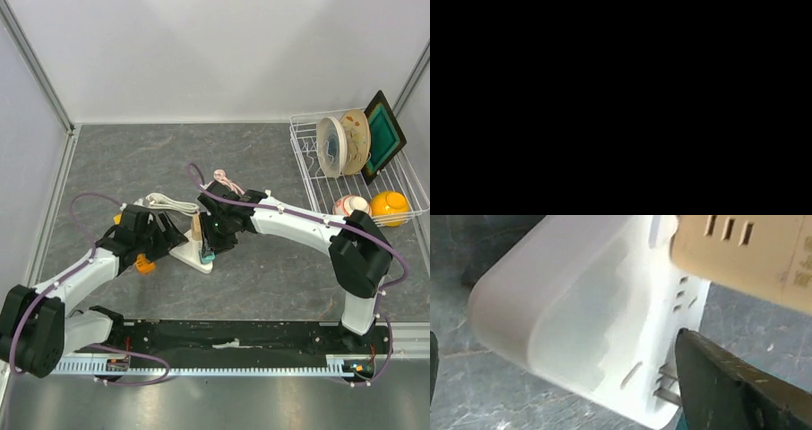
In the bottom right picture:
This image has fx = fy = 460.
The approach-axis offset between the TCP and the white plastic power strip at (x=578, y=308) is 0.007 m.
